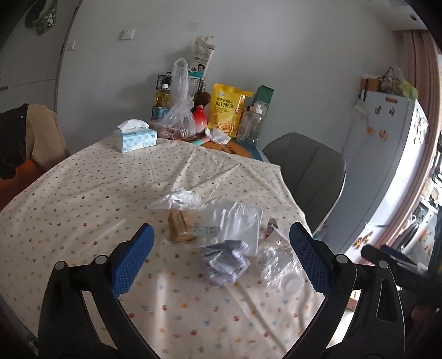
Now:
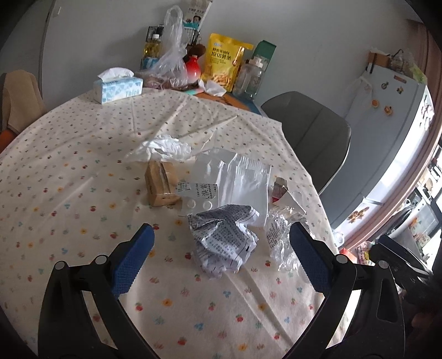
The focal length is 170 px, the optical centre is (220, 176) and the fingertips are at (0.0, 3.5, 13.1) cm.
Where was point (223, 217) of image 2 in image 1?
[224, 248]
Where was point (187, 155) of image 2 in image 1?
[199, 204]
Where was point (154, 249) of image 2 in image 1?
[175, 271]
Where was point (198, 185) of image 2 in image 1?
[207, 227]
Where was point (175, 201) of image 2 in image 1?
[191, 238]
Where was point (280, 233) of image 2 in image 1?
[268, 260]
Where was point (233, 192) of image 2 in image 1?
[232, 231]
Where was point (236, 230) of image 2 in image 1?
[233, 256]
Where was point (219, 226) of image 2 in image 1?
[221, 253]
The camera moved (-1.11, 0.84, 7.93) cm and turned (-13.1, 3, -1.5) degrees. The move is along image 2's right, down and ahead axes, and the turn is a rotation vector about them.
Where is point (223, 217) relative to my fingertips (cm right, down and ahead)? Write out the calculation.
In image 1: (224, 248)
Lens distortion: too large to triangulate
Depth by eye ≈ 14.2 cm
Right of the camera = (x - centre x) * depth / focal length = (223 - 220) * 14.2 / 170 = 0.3 cm
Down from the camera = (y - centre y) * depth / focal length = (217 - 176) * 14.2 / 170 = 3.4 cm
Offset = (right, down, depth) - fingertips = (0.3, 3.4, 14.2) - (0.0, 3.5, 13.1) = (0.3, -0.1, 1.1) cm
Between the fingers? maybe
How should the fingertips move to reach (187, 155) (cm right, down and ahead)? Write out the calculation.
In image 1: (199, 204)
Lens distortion: small
Corrected for the turn = (199, 204) rotated by (13.1, -3, 1.5) degrees = (190, 164)
Disparity in y = 164 - 155 = 9 px, too small to triangulate
Depth by eye ≈ 25.2 cm
Right of the camera = (x - centre x) * depth / focal length = (187 - 220) * 25.2 / 170 = -4.9 cm
Down from the camera = (y - centre y) * depth / focal length = (155 - 176) * 25.2 / 170 = -3.1 cm
Offset = (right, down, depth) - fingertips = (-4.9, -3.1, 25.2) - (0.0, 3.5, 13.1) = (-4.9, -6.6, 12.1) cm
Between the fingers? no
